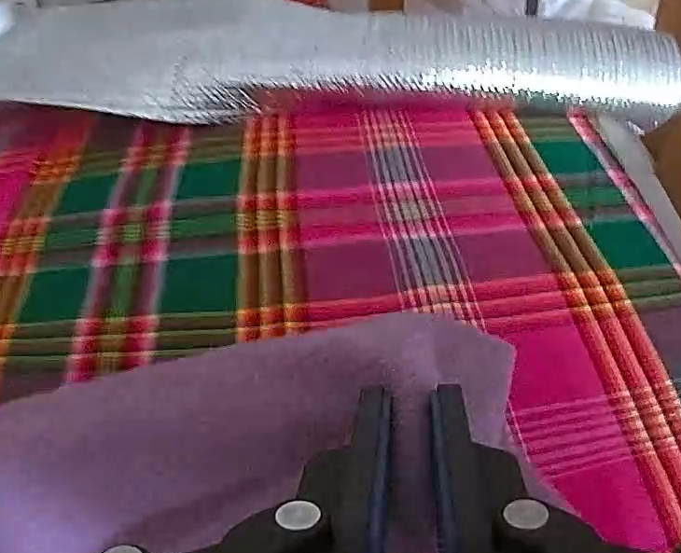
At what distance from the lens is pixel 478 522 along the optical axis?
7.8cm

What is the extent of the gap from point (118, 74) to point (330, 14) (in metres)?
0.149

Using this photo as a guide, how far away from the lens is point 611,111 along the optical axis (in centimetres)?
34.2

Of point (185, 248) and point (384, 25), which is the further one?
point (384, 25)

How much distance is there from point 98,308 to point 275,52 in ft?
0.640

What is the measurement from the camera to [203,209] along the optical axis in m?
0.296

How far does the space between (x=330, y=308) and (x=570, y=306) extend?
105mm

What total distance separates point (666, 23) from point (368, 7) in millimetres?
869

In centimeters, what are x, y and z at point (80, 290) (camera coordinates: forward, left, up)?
(25.9, 12.7, -0.8)

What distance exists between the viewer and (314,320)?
0.241m

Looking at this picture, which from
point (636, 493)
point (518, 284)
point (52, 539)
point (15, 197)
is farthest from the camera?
point (15, 197)

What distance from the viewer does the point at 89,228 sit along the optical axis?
291 millimetres

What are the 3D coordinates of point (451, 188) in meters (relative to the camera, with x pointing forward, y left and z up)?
(0.300, -0.059, 0.047)

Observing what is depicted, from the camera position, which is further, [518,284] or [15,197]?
[15,197]

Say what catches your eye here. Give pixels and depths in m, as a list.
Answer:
- plaid cloth (325,241): 0.274 m
- rolled silver quilted mat (325,55): 0.344 m

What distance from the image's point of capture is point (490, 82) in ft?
1.120

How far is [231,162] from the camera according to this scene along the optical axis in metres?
0.324

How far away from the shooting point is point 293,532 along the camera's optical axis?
7.5cm
